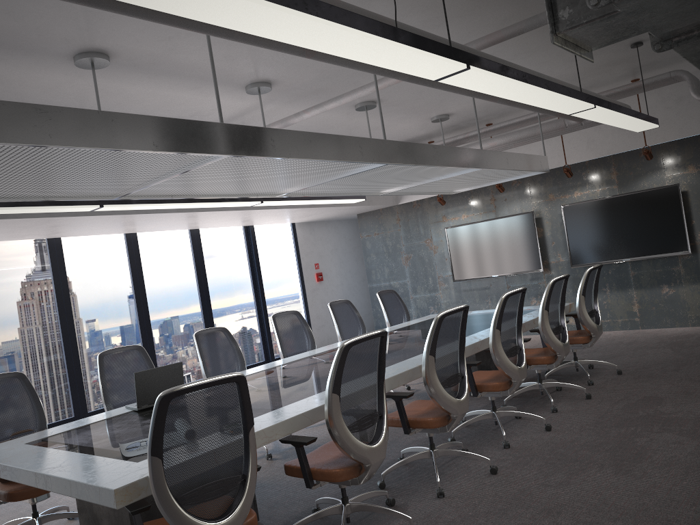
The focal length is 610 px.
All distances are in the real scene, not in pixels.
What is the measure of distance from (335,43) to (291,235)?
30.2ft

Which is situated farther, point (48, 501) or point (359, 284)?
point (359, 284)

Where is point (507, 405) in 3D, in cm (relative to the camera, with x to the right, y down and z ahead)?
(150, 136, 577)

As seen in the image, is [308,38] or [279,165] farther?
[279,165]

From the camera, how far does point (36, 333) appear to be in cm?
796

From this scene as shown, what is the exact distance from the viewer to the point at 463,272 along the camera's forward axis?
10280mm

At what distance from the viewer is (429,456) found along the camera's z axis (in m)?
4.23

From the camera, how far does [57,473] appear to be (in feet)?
9.81

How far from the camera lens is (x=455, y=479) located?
4.10m

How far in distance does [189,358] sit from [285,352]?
3.76 m

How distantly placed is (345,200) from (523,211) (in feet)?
10.1

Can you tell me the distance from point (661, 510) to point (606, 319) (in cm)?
618

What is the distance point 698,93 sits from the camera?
22.4ft

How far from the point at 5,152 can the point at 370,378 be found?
220 centimetres

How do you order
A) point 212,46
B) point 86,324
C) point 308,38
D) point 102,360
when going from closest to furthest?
point 308,38
point 212,46
point 102,360
point 86,324

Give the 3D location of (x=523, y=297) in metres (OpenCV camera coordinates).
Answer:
(1.40, 0.28, 4.89)

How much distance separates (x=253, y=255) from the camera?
10.9 meters

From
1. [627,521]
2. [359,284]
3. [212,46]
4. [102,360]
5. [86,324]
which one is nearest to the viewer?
[627,521]

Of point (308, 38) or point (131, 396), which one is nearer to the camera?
point (308, 38)

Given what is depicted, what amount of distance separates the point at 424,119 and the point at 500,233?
2.57 metres

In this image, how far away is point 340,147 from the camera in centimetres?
437

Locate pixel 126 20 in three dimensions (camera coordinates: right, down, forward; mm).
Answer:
(-1457, -1582, 3957)

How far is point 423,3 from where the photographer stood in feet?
14.5
